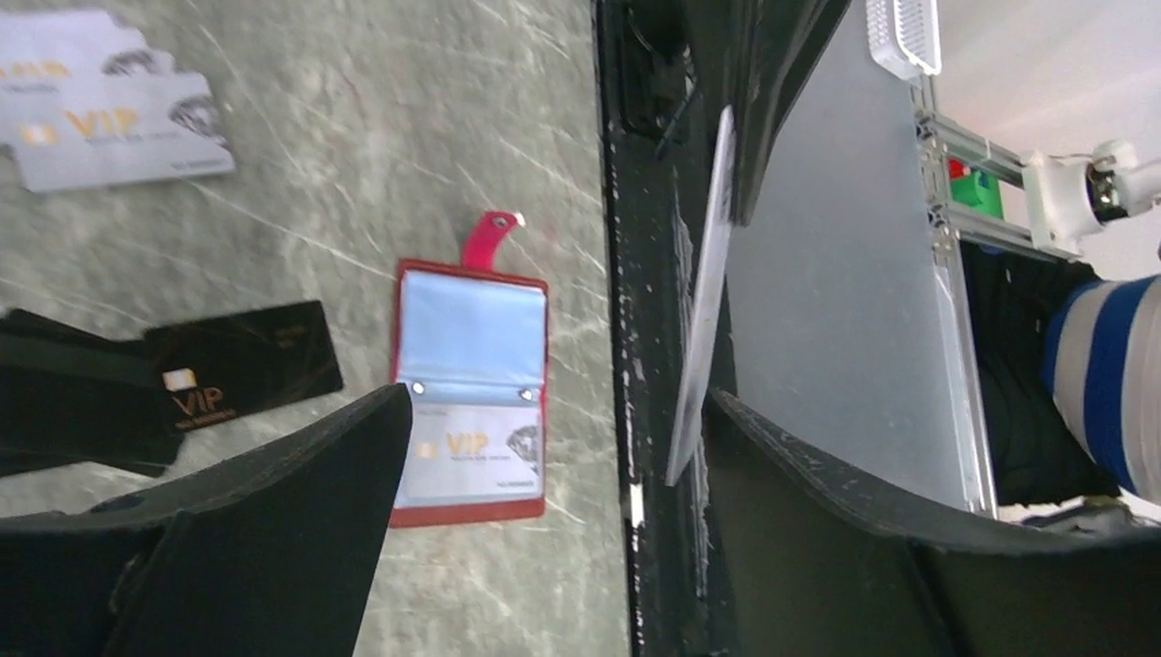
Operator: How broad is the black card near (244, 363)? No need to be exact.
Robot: 5 cm
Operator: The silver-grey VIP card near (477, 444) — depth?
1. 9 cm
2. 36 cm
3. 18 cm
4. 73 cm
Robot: 2
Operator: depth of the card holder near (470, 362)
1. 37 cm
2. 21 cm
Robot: 1
